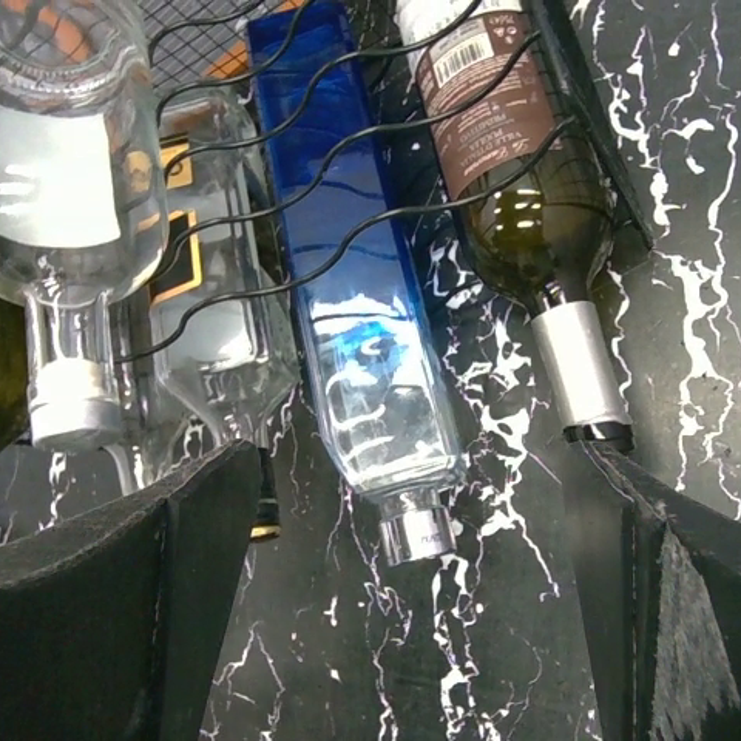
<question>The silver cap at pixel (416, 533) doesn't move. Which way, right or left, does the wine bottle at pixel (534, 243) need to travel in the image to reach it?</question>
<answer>Left.</answer>
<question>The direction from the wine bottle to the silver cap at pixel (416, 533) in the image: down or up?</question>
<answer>Down.</answer>
